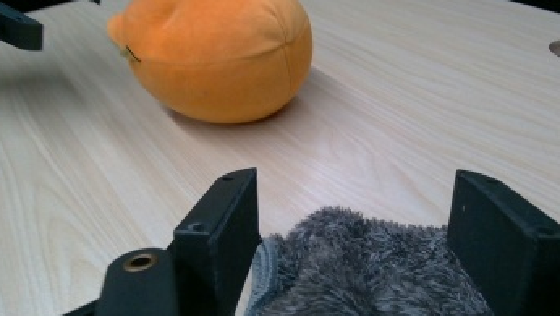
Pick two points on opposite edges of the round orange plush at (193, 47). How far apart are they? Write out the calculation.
True size ≈ 13.2 cm
Edges: (120, 47), (311, 47)
Apparent size = 311 - 120 = 191 px
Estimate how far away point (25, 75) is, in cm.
35.2
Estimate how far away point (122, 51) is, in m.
0.246
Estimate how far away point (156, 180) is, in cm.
24.2
